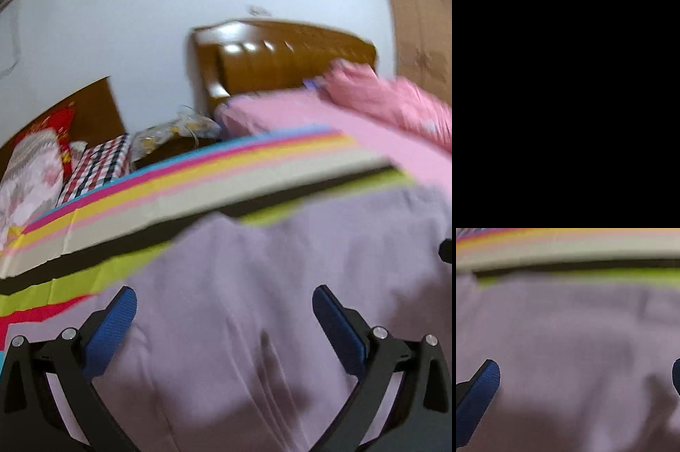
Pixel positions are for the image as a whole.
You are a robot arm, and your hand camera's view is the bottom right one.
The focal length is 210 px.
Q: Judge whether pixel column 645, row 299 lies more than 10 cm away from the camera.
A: yes
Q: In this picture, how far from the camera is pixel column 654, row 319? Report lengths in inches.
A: Maybe 7.0 in.
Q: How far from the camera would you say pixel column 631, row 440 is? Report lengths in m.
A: Around 0.125 m.
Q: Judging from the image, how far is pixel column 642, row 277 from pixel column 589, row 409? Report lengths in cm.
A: Roughly 17.6 cm.
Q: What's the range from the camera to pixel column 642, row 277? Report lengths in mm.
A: The depth is 239 mm.
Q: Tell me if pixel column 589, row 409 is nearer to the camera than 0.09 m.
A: no
